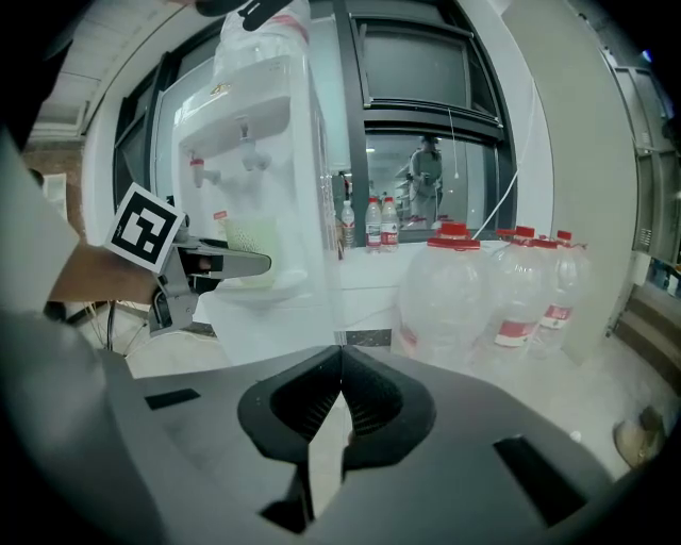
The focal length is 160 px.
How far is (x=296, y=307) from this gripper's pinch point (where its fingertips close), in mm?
188

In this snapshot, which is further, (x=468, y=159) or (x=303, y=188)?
(x=468, y=159)

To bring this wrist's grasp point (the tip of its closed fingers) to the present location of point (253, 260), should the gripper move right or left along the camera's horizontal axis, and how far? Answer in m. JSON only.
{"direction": "left", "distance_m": 0.106}

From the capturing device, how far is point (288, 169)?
0.231 meters

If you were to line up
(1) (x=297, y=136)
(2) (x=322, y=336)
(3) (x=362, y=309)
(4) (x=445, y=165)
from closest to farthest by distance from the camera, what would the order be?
(1) (x=297, y=136)
(2) (x=322, y=336)
(3) (x=362, y=309)
(4) (x=445, y=165)

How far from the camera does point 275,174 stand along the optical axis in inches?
9.16

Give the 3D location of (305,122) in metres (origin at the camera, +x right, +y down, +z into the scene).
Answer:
(-0.053, -0.208, 0.183)

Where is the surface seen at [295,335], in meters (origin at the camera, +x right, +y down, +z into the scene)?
(-0.095, 0.139, 0.302)

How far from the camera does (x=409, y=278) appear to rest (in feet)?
1.419

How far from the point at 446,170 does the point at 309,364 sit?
1.347 meters

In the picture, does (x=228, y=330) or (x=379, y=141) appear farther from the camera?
(x=379, y=141)

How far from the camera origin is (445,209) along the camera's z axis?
3.373 feet

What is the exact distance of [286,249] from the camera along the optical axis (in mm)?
268

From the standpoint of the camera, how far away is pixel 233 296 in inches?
10.31

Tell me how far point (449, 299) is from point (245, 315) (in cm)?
43.0

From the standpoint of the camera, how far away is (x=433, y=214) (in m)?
1.035

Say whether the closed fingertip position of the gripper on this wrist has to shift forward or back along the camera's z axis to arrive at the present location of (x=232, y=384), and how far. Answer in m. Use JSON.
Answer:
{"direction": "back", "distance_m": 0.053}

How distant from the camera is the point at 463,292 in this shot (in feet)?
0.973

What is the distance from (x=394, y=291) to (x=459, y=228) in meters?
0.313

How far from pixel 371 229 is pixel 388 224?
0.073 m

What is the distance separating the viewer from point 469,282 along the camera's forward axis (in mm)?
292

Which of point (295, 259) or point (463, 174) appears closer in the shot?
point (295, 259)

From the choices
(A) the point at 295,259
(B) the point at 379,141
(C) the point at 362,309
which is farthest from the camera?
(B) the point at 379,141

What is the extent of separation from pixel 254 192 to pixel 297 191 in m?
0.090

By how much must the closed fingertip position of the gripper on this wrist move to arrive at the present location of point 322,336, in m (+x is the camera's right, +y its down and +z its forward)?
(-0.031, 0.085, 0.194)

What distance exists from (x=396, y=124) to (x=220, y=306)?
1.046 m

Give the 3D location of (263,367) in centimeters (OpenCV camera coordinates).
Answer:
(-4.1, 5.3, 7.1)
